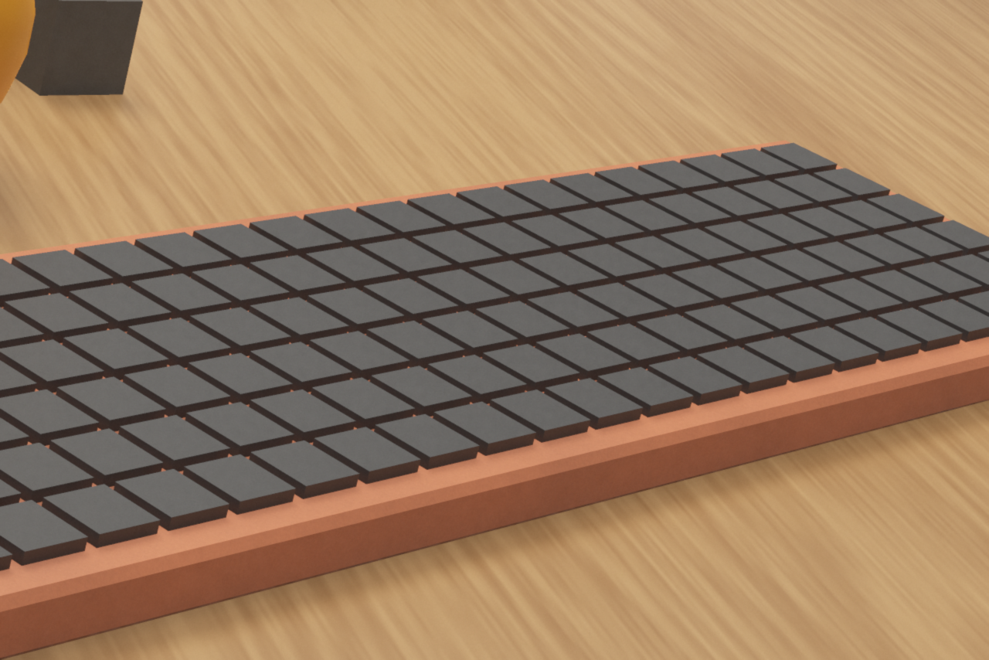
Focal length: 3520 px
How far back from the lens is the keyboard located at [449, 369], in cm?
Answer: about 78.0 cm
How far back from the lens is the surface at [657, 506], in cm?
Answer: about 78.2 cm
How far back from the lens is the surface at [205, 344], in cm?
Answer: about 76.0 cm
